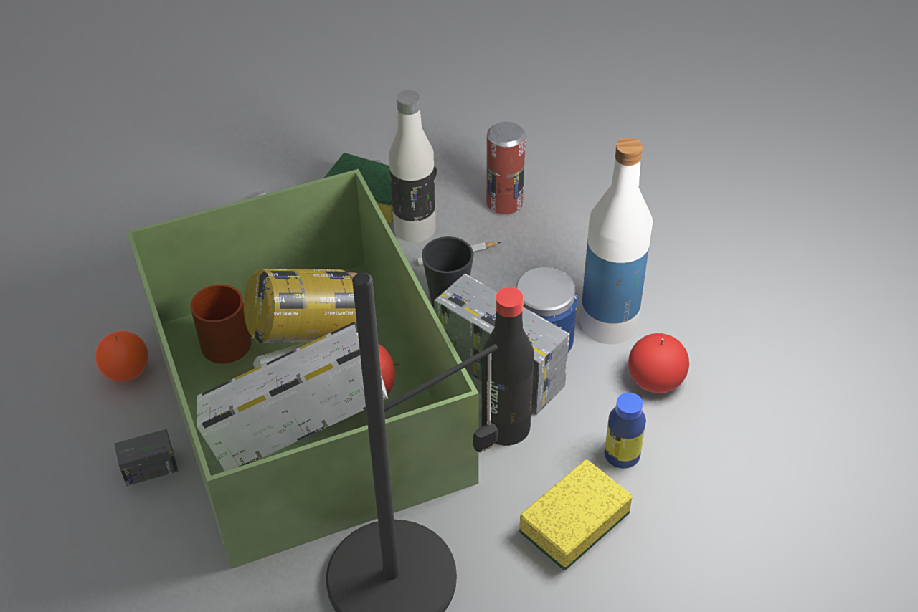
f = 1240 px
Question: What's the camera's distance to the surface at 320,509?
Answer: 4.5 ft

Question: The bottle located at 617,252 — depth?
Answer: 4.9 ft

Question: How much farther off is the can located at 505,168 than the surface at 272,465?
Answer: 1.4 ft

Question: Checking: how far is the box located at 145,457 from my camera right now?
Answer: 4.7 ft

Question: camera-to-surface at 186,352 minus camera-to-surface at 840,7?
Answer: -1.7 ft

